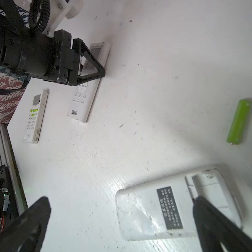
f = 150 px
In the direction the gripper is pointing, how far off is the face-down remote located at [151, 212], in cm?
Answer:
4.1 centimeters
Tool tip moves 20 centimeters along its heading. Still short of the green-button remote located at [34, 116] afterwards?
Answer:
yes
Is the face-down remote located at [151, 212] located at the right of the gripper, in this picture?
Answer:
yes
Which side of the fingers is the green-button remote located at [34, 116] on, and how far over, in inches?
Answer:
9.1 inches to the left
